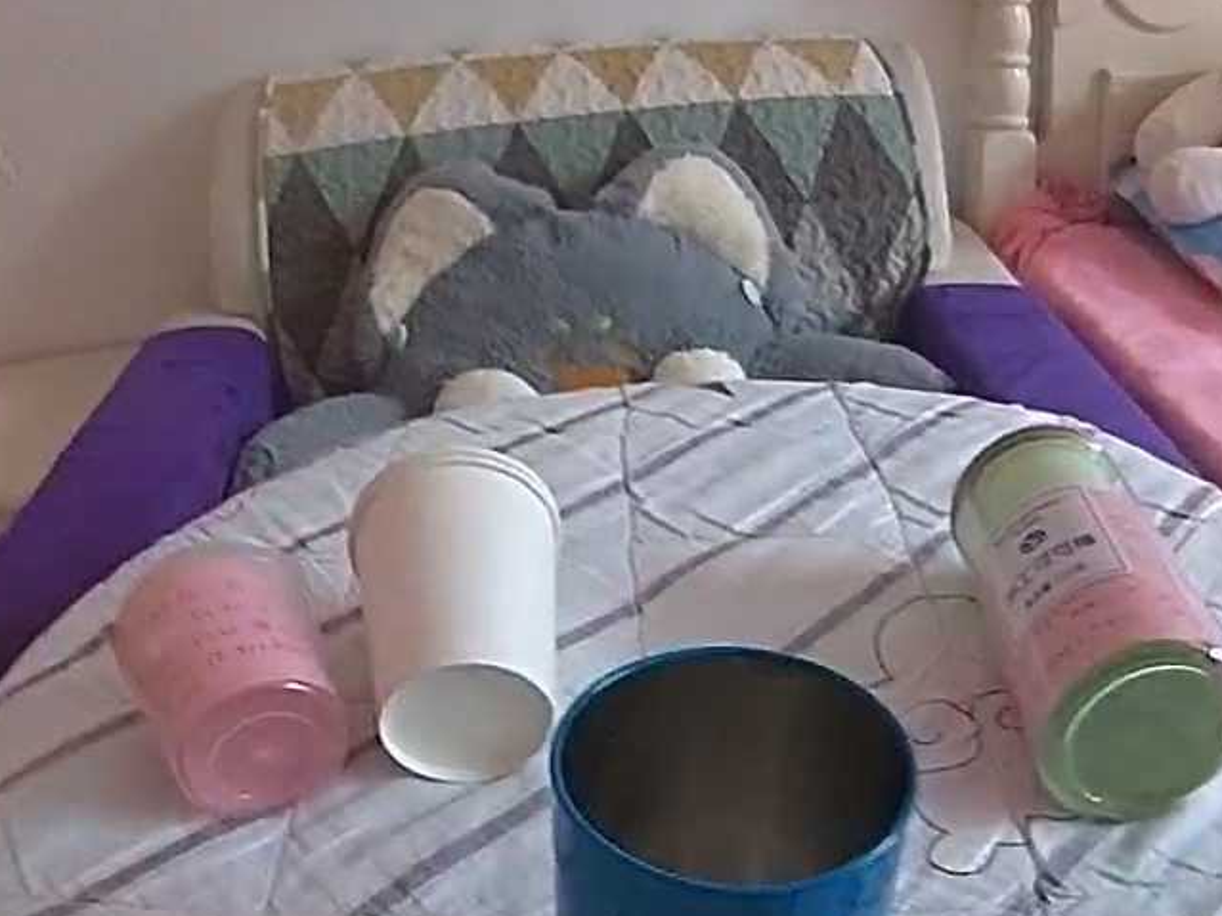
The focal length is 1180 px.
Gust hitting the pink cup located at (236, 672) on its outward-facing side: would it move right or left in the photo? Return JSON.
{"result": "right"}
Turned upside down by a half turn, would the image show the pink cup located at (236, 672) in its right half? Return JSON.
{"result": "yes"}
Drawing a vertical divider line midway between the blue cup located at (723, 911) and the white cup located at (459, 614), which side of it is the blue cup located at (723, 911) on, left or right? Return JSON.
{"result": "right"}
